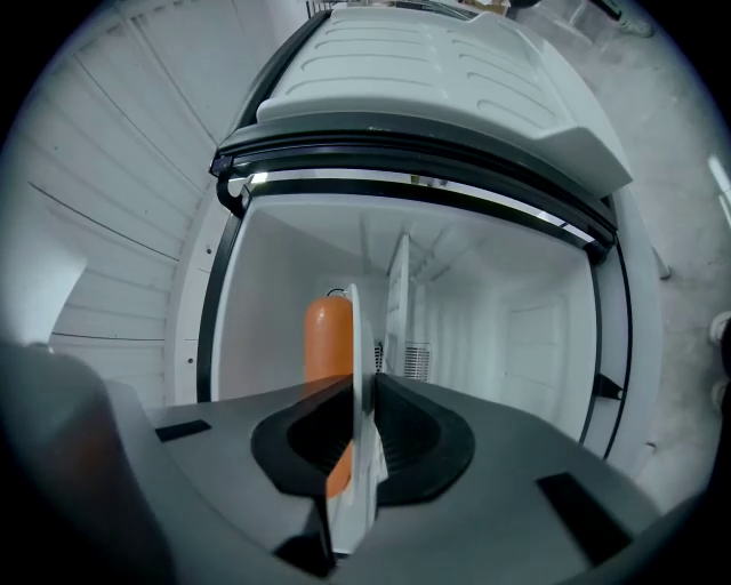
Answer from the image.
Question: Please determine whether pixel <292, 289> is closer to the camera than the sausage. Return a boolean.
Answer: false

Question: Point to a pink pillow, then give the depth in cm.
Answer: I can't see the pink pillow here.

Question: Tell me the distance between pixel <283, 229> and pixel <374, 239>. Use a full sentence.
Answer: The actual distance between pixel <283, 229> and pixel <374, 239> is close to 10.1 cm.

